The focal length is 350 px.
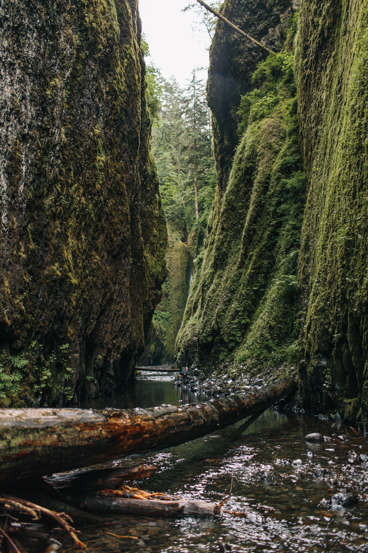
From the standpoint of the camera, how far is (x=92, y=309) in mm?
12094

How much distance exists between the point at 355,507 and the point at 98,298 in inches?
405

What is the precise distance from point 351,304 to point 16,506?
5602 millimetres

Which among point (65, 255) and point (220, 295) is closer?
point (65, 255)

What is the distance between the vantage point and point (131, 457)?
5082mm

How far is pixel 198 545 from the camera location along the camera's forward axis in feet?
9.30

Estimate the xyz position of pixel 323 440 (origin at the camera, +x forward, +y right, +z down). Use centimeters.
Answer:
(584, 229, 269)

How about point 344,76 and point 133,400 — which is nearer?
point 344,76

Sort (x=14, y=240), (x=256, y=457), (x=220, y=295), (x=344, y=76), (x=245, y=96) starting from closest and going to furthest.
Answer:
1. (x=256, y=457)
2. (x=14, y=240)
3. (x=344, y=76)
4. (x=220, y=295)
5. (x=245, y=96)

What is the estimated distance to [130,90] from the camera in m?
15.4

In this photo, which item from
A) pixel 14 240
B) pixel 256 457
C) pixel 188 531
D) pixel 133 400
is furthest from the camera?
pixel 133 400

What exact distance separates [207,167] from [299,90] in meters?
22.9

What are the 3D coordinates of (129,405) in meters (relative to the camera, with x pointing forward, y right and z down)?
(10.91, -1.67, 3.95)

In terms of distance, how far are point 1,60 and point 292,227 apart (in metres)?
9.99

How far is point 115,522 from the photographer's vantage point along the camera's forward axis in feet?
10.4

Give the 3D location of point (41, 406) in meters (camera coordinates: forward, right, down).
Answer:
(7.99, -3.22, 2.92)

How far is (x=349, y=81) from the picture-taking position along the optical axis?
766 cm

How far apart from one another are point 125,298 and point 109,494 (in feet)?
39.7

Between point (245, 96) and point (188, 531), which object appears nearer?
point (188, 531)

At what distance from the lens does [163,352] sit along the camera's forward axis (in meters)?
35.4

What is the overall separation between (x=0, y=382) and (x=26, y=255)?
256 cm

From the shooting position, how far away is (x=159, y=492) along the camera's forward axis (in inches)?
159

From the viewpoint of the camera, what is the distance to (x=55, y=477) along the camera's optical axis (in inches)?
135
